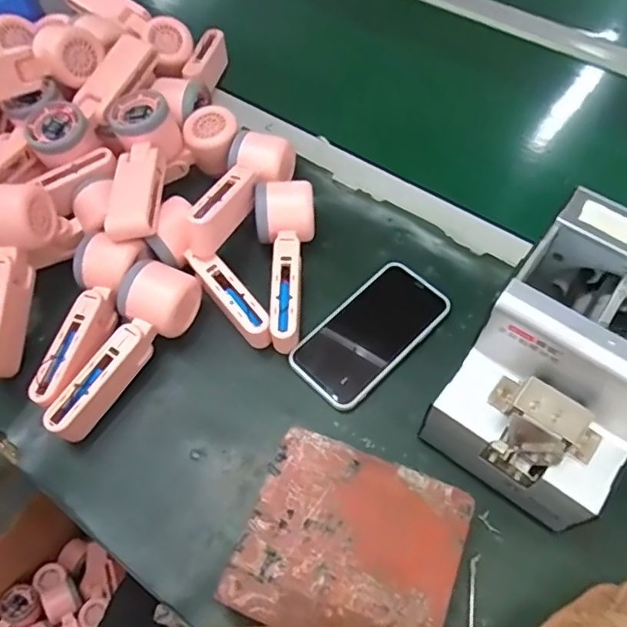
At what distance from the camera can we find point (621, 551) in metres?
0.419

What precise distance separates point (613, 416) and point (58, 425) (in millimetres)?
408

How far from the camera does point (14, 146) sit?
1.798ft

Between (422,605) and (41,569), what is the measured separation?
0.855m

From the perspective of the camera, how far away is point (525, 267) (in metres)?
0.369

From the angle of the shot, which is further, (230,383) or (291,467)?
(230,383)

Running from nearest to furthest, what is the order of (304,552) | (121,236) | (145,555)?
1. (304,552)
2. (145,555)
3. (121,236)

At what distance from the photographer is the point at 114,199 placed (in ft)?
1.651

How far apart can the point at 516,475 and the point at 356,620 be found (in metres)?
0.144

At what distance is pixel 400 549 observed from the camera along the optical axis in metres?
0.385

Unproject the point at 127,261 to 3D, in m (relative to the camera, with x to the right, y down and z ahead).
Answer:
(-0.165, -0.046, 0.496)

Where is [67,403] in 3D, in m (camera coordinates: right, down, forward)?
(-0.195, 0.071, 0.444)

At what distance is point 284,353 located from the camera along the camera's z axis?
50.9cm

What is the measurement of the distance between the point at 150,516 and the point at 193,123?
377 millimetres

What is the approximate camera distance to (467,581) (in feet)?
1.338

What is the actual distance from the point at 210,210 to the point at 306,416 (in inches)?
7.69

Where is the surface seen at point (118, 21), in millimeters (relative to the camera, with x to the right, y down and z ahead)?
(-217, -325, 624)

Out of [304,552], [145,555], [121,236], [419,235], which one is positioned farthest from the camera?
[419,235]

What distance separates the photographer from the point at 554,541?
42.4 centimetres

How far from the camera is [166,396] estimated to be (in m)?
0.485

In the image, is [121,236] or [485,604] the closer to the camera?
[485,604]

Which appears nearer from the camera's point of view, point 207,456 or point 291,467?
point 291,467

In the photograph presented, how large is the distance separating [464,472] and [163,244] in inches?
12.65
